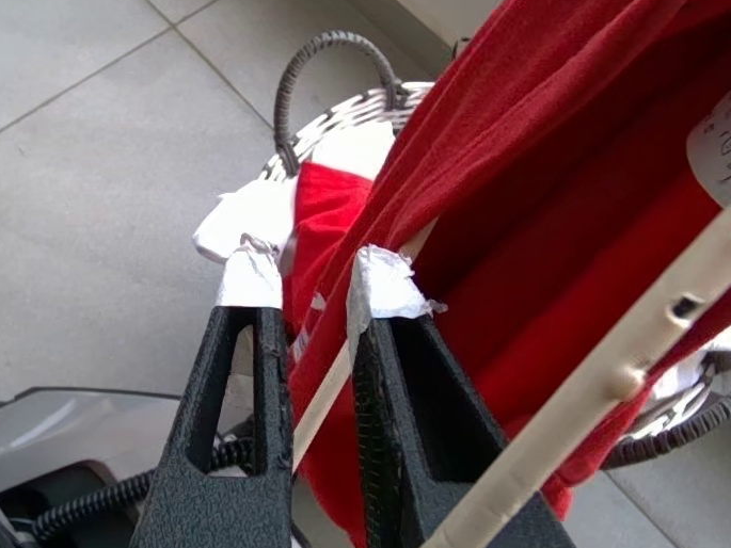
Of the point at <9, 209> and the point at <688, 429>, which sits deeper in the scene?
the point at <9, 209>
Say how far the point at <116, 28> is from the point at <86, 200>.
around 0.331 metres
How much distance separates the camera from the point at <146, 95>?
around 1.053 metres
